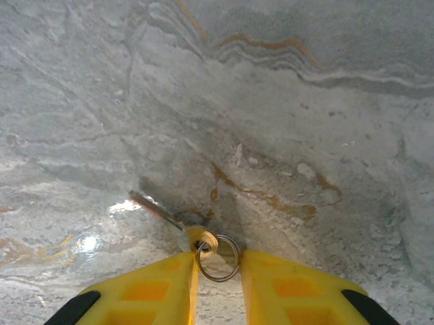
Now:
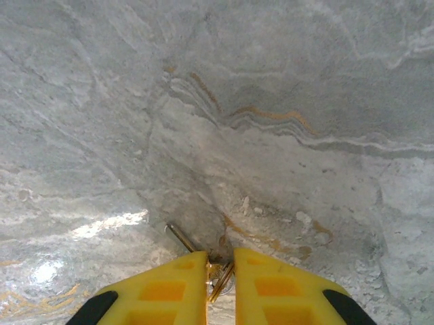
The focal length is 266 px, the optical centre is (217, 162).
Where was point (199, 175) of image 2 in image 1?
[186, 118]
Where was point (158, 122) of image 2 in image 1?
[138, 57]
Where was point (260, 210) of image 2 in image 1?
[256, 161]
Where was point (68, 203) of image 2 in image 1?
[54, 149]
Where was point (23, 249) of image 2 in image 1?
[16, 196]
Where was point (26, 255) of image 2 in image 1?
[20, 203]
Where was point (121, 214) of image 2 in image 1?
[107, 162]
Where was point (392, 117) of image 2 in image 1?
[423, 42]
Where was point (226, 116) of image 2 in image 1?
[212, 46]
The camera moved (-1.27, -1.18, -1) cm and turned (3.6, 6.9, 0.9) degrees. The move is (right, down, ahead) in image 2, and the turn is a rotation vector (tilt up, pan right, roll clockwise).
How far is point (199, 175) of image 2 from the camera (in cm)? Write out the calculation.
In image 1: (186, 118)
Lens distortion: small
Without the rotation = (186, 118) rotated by (-3.6, -6.9, -0.9) degrees = (153, 135)
Disparity in x = 153 - 199 = -46 px
Pixels from centre = 153 - 217 = -64 px
Depth = (focal length * move right - pixels from centre * move ahead) / disparity = (266 * (-1.27) - (-64) * (-1)) / (-46) = (-337.82 - 64) / (-46) = -401.82 / (-46) = 8.7 cm
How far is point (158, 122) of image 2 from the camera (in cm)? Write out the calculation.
In image 1: (138, 57)
Lens distortion: small
Without the rotation = (138, 57) rotated by (-3.6, -6.9, -0.9) degrees = (102, 73)
Disparity in x = 102 - 158 = -56 px
Pixels from centre = 102 - 217 = -115 px
Depth = (focal length * move right - pixels from centre * move ahead) / disparity = (266 * (-1.27) - (-115) * (-1)) / (-56) = (-337.82 - 115) / (-56) = -452.82 / (-56) = 8.1 cm
